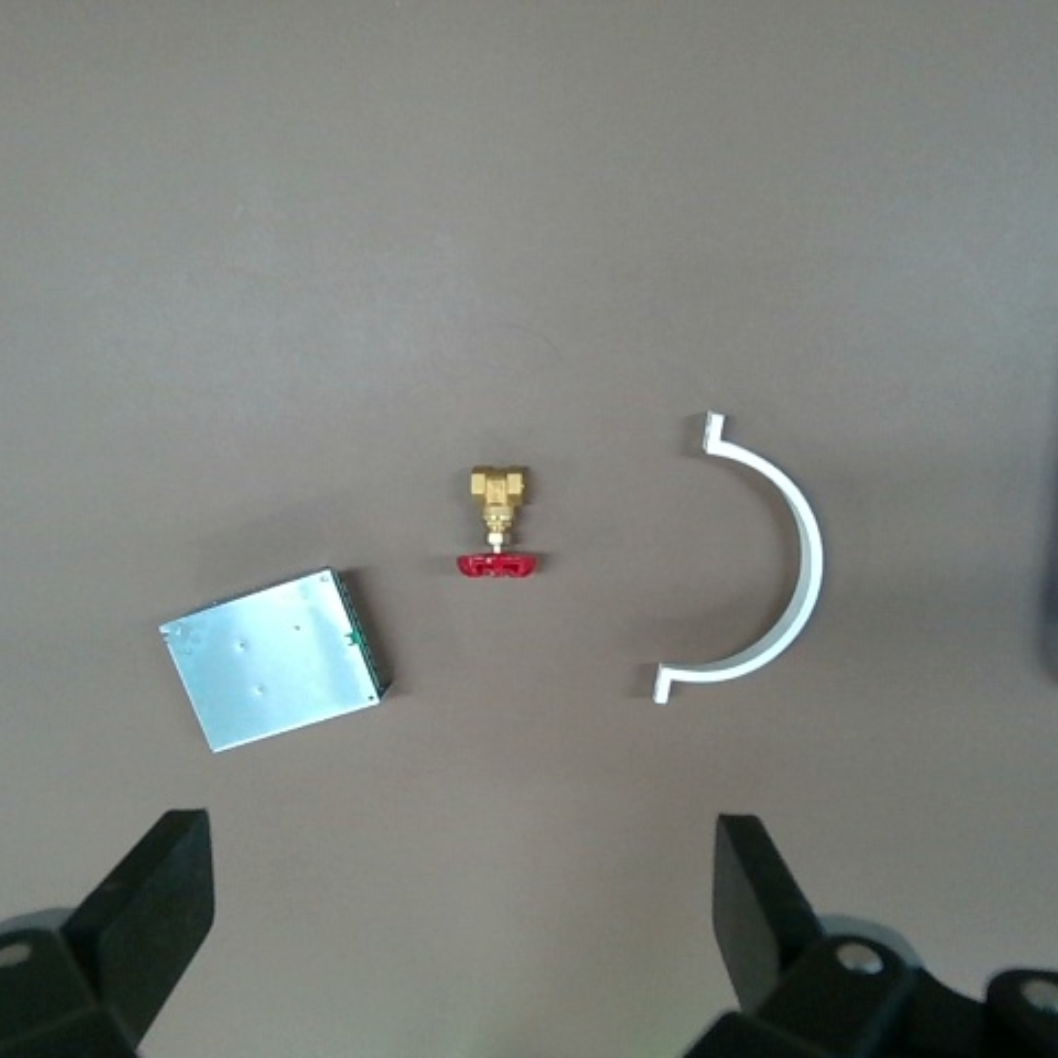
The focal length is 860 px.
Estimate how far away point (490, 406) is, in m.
0.578
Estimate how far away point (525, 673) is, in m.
0.610
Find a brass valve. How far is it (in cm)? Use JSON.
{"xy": [497, 486], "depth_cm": 56.4}
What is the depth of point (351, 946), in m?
0.658
